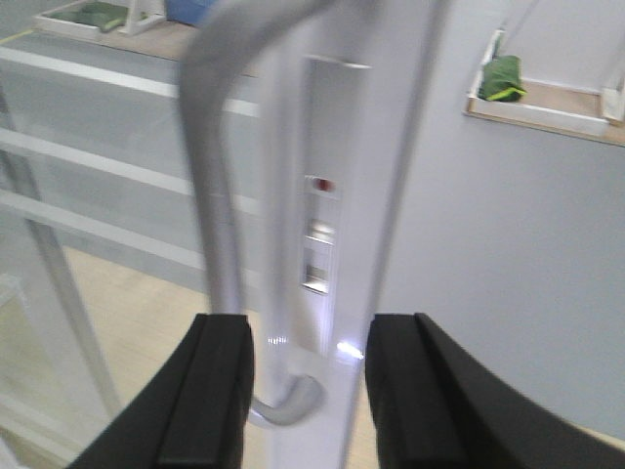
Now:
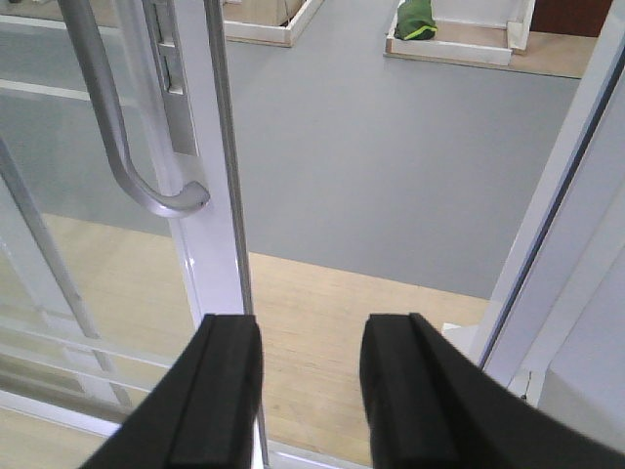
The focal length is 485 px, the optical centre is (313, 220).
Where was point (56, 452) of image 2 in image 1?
out of view
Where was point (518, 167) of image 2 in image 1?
[617, 258]
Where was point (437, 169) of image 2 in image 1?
[521, 250]
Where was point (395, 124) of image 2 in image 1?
[473, 192]
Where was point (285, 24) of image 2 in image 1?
hidden
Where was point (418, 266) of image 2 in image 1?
hidden
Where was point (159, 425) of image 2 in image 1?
on the gripper
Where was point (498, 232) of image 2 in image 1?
[595, 338]
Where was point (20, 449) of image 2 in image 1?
out of view
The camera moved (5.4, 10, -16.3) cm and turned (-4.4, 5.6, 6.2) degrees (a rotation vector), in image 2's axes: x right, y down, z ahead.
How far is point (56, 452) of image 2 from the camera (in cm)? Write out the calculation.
Same point in image 1: out of view, so can't triangulate
Depth by eye ~ 103.6 cm
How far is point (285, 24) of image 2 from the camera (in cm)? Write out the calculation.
Same point in image 1: hidden, so can't triangulate
Depth by eye ~ 270.1 cm
